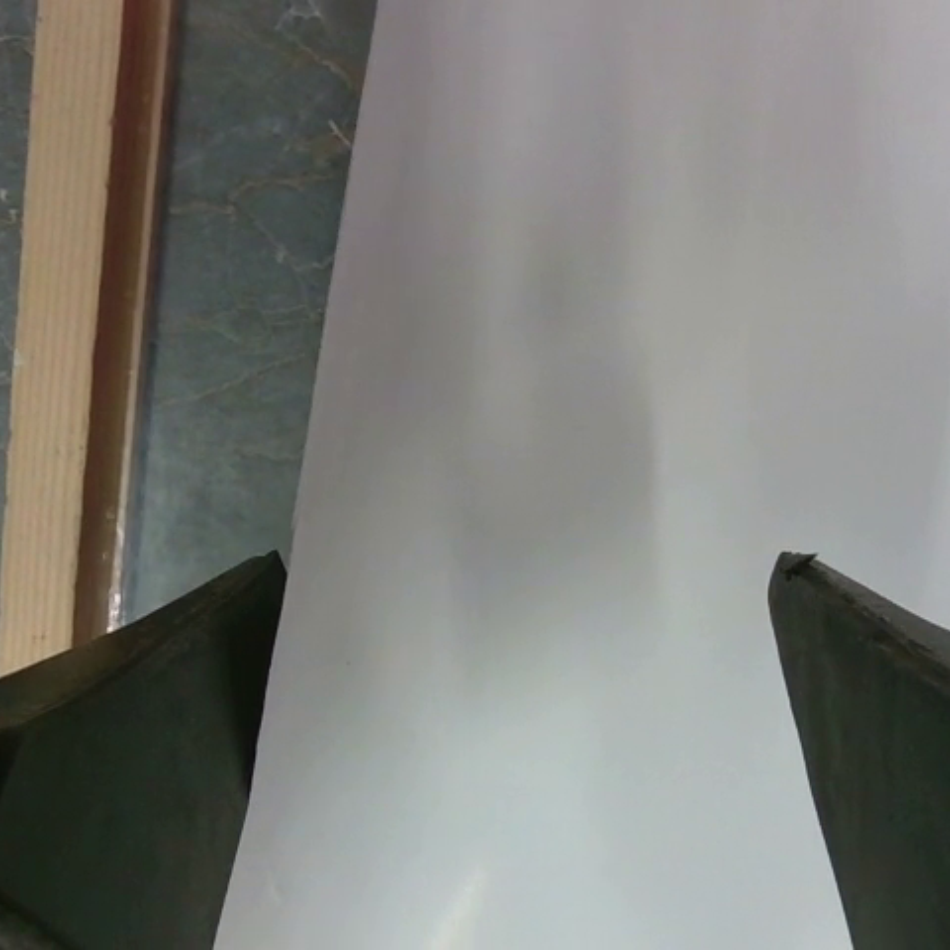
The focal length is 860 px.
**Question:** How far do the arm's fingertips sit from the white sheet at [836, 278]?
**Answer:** My estimate: 120 mm.

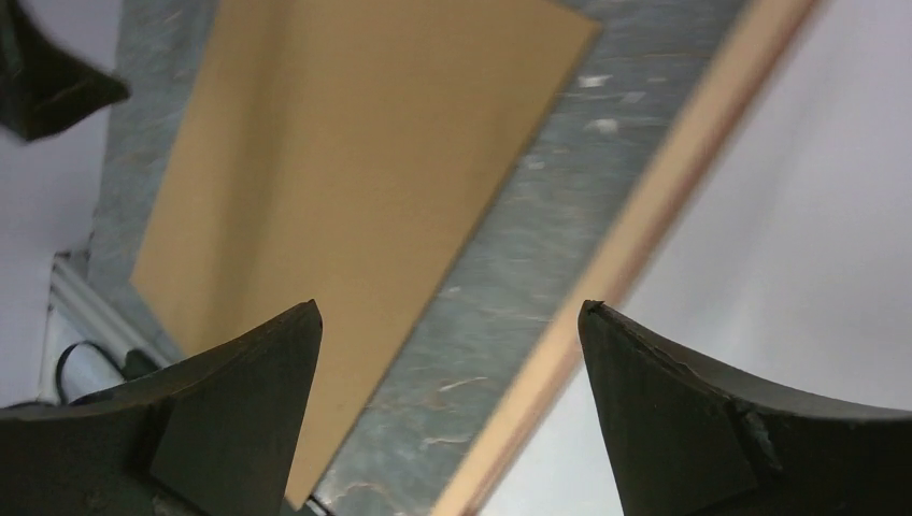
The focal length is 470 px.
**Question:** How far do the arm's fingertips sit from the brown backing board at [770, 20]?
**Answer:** My estimate: 173 mm.

